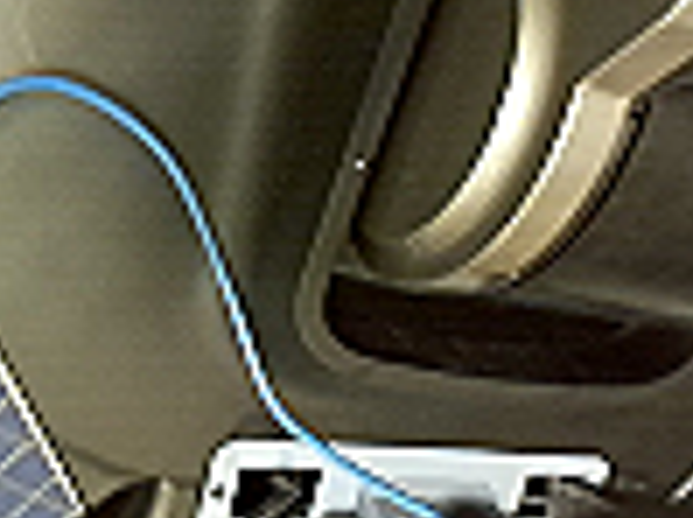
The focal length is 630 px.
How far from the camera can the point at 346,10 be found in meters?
0.205

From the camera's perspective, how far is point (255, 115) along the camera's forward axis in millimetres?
218

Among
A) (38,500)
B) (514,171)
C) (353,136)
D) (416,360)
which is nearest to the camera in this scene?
(514,171)

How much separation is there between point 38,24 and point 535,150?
0.151 meters

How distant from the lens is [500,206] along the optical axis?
17.5 centimetres

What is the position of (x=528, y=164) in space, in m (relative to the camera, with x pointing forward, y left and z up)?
(0.168, -0.046, 0.024)

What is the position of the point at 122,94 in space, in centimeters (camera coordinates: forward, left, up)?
(20.0, 7.5, 5.5)

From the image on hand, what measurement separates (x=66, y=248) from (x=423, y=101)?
0.130 m

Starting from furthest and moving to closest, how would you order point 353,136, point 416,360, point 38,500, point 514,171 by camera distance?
point 38,500 → point 416,360 → point 353,136 → point 514,171

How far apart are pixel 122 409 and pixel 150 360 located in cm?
2.4

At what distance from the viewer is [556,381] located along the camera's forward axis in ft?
0.960

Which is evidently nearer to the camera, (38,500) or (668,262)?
(668,262)

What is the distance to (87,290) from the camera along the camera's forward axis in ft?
0.712

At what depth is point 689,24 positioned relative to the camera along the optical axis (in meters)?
0.142

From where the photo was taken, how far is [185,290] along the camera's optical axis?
232 millimetres

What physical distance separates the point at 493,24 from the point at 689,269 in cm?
9.3

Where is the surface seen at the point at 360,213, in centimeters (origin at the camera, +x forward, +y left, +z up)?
(22.4, -0.4, 1.6)

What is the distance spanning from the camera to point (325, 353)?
0.238 m

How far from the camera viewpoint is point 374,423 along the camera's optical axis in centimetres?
29.1

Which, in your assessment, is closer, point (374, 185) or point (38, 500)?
point (374, 185)

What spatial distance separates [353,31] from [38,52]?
0.331ft

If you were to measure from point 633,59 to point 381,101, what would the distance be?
0.240 ft

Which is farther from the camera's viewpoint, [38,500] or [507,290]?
[38,500]
